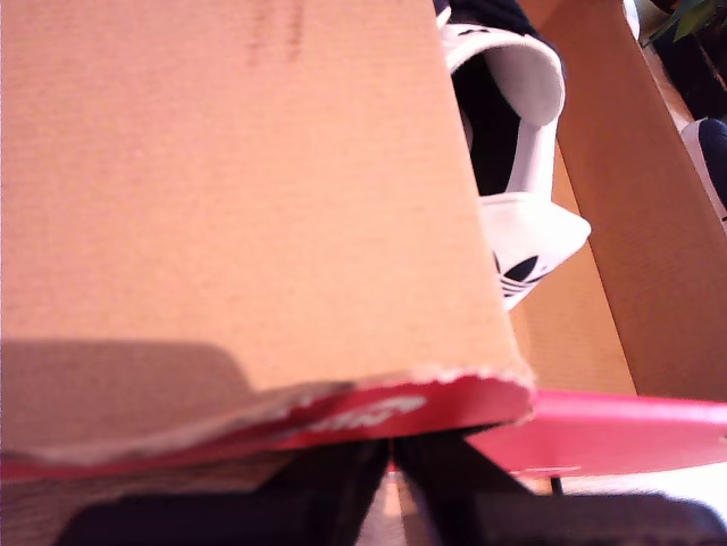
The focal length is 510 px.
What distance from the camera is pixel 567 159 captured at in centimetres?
36.6

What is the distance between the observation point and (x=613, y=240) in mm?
325

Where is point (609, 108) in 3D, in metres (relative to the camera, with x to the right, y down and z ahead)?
(0.151, -0.114, 0.335)

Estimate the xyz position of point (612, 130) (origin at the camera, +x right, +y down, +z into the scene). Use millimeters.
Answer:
(152, -99, 332)

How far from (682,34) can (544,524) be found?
0.70 m

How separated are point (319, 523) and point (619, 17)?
1.233ft

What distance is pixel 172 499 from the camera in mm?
58

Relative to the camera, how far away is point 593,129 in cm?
34.6

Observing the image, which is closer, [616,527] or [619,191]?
[616,527]

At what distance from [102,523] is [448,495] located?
4.4 cm

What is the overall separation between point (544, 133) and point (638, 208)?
0.490 ft

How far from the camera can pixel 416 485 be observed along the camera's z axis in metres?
0.09

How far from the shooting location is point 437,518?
0.244ft

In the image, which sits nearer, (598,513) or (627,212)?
(598,513)

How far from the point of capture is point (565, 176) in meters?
0.37

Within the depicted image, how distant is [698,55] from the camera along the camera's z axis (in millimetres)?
598

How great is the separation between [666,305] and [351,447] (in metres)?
0.26

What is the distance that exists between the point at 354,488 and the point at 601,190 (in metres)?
0.31

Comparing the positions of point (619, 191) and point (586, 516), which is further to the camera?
point (619, 191)

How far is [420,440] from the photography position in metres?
0.10

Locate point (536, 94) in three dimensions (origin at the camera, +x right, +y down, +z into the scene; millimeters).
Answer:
(58, -68, 187)
